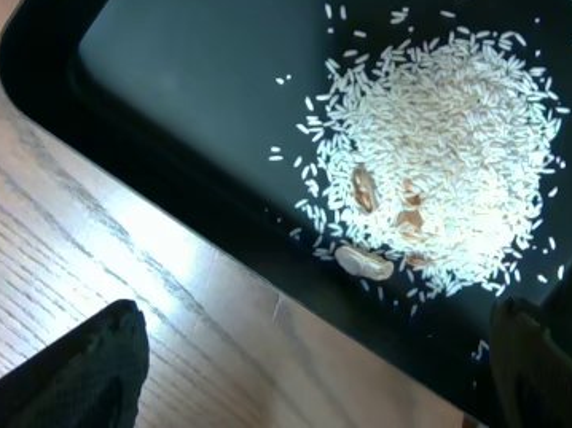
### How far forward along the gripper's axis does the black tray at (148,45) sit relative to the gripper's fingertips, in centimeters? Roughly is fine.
about 15 cm

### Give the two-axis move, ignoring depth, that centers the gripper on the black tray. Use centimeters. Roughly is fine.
left by 7 cm, up by 1 cm

